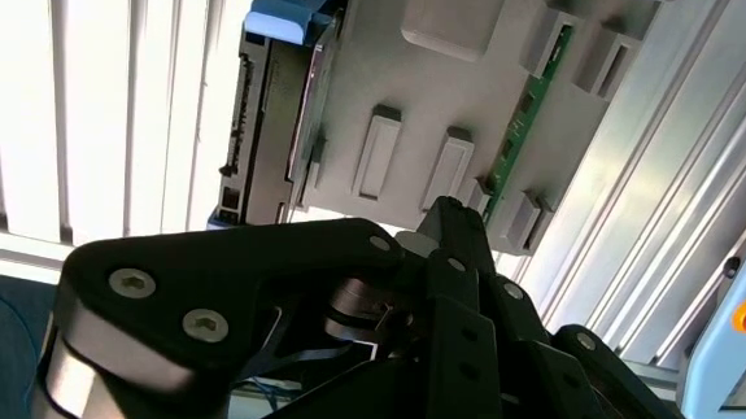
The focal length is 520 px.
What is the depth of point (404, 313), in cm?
11.4
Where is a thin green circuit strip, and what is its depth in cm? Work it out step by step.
Pixel: (535, 92)
Edge pixels: (490, 191), (563, 26)
Span in the image = sqrt((563 - 490)**2 + (191 - 26)**2) = 180 px
True span ~ 10.2 cm
Distance from the camera = focal length * true span / span in the image = 520 * 10.2 / 180 = 29.5 cm
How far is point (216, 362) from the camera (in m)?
0.070
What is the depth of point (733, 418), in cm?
43.9
